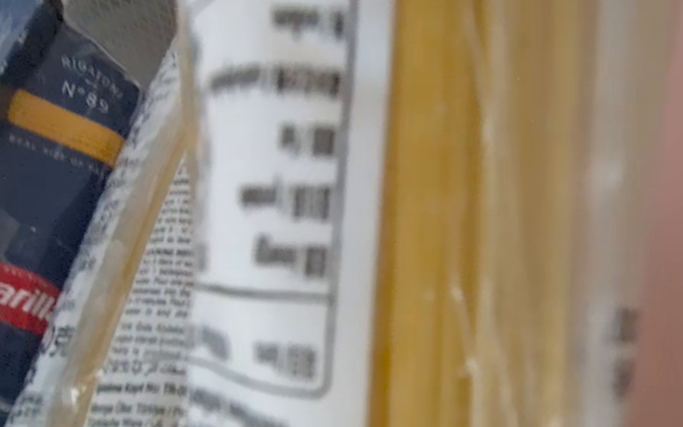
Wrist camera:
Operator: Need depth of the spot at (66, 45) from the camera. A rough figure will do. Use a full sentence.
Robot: The camera sees the spot at (66, 45) at a depth of 227 mm.
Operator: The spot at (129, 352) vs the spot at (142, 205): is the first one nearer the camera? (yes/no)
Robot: Yes
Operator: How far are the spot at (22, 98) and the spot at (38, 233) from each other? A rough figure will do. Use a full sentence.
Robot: The actual distance between the spot at (22, 98) and the spot at (38, 233) is close to 46 mm.
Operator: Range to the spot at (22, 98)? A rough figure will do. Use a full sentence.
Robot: The estimated depth of the spot at (22, 98) from the camera is 211 mm.
